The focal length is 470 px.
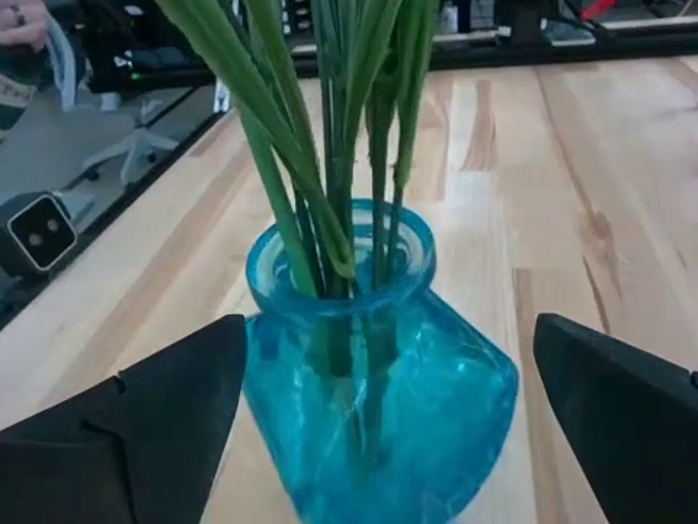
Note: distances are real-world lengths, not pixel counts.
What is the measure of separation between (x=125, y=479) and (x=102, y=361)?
24.0 centimetres

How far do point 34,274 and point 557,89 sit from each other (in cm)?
52.3

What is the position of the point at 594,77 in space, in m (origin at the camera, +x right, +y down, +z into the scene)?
(0.278, -0.209, 0.527)

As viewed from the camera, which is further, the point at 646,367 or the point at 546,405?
the point at 546,405

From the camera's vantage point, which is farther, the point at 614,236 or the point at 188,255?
the point at 188,255

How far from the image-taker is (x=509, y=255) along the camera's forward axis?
0.302 m

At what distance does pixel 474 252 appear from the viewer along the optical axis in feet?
1.015

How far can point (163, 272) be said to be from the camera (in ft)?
1.096

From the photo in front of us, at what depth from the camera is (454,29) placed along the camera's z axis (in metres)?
0.658

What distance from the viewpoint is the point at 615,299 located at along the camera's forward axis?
26.0 cm

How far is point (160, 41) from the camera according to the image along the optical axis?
0.703 meters

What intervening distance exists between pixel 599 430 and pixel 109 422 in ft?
0.260

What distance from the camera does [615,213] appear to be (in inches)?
12.71

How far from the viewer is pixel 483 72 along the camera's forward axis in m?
0.588

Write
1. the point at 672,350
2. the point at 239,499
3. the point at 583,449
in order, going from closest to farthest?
the point at 583,449
the point at 239,499
the point at 672,350

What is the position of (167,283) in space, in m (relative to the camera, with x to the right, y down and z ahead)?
(-0.122, 0.014, 0.323)

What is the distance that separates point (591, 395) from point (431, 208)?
0.279 meters

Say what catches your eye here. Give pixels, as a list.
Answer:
- blue glass vase [375, 401]
